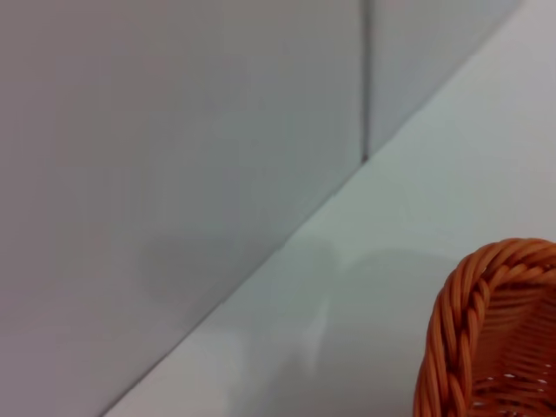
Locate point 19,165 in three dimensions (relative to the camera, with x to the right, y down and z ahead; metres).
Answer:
(-0.070, -0.013, 0.148)

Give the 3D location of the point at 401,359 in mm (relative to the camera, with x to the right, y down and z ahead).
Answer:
(69, 79, 284)

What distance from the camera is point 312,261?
0.32 metres

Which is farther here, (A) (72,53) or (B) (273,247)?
(B) (273,247)

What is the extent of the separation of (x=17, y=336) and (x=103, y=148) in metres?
0.09

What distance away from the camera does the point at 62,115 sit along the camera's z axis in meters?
0.15

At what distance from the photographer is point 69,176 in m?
0.17

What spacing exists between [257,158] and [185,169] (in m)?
0.04

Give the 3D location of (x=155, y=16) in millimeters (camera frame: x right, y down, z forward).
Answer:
(-32, -54, 148)

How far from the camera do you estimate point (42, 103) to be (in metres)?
0.14

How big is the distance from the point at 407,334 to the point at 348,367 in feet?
0.12

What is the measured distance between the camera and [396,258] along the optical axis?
0.31 meters

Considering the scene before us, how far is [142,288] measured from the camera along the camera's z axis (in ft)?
0.80

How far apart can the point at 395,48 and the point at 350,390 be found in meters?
0.18

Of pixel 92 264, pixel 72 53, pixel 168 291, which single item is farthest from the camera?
pixel 168 291

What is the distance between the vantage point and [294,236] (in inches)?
12.80

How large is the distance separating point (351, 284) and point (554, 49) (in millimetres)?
203

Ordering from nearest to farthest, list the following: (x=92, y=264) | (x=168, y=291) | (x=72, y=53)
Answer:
(x=72, y=53) → (x=92, y=264) → (x=168, y=291)

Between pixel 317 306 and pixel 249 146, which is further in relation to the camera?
pixel 317 306

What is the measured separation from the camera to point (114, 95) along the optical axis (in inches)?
6.14

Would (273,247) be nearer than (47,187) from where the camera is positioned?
No

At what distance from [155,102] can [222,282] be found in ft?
0.51

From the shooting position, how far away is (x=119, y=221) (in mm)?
199
